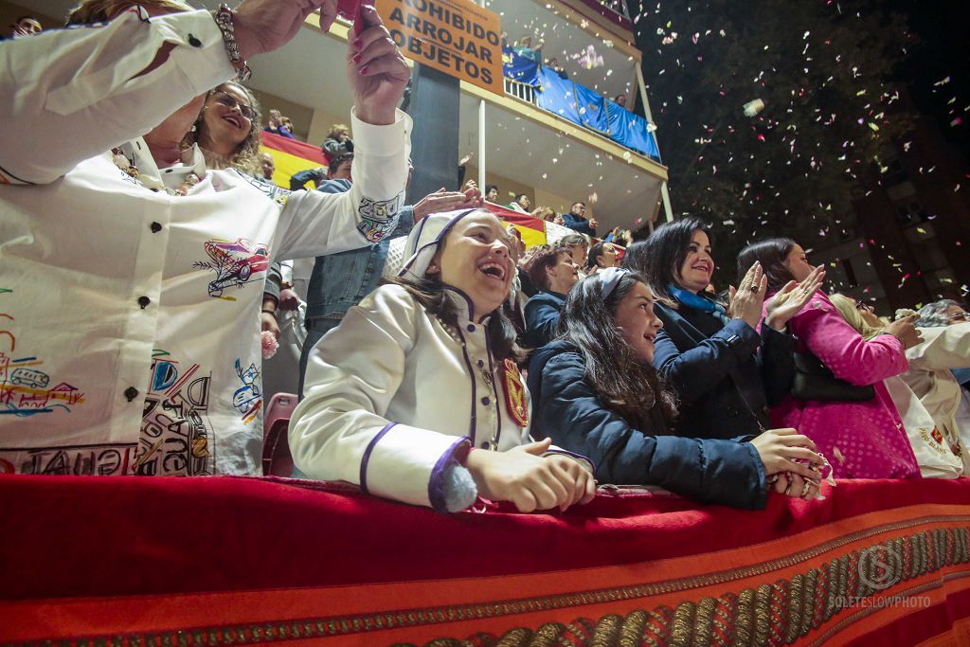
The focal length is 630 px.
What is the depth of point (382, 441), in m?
0.909
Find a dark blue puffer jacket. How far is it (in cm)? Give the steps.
Position in the image: (636, 445)
Edge pixels: (529, 387), (763, 503)
Span in pixels = √((763 − 529)² + (503 − 387)²) = 261 px
Physical span ≈ 54.7 cm
Depth = focal length × physical span / span in pixels = 630 × 54.7 / 261 = 132.0 cm
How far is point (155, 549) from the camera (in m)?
0.699
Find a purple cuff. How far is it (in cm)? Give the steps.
Position in the image: (443, 468)
Edge pixels: (431, 506), (462, 436)
Span in pixels = √((462 − 431)² + (506 − 436)²) = 77 px
Physical span ≈ 10.6 cm
Depth = focal length × physical span / span in pixels = 630 × 10.6 / 77 = 86.7 cm
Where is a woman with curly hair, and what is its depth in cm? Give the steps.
Position in the image: (642, 410)
Edge pixels: (558, 340), (814, 497)
Span in pixels = √((814 − 558)² + (497 − 340)²) = 300 px
Physical span ≈ 70.3 cm
Depth = focal length × physical span / span in pixels = 630 × 70.3 / 300 = 147.6 cm
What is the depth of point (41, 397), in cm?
95.1
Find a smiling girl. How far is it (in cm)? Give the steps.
Position in the image: (432, 385)
Edge pixels: (420, 224), (443, 510)
Span in pixels = √((443 − 420)² + (510 − 224)²) = 287 px
Physical span ≈ 53.3 cm
Depth = focal length × physical span / span in pixels = 630 × 53.3 / 287 = 117.0 cm
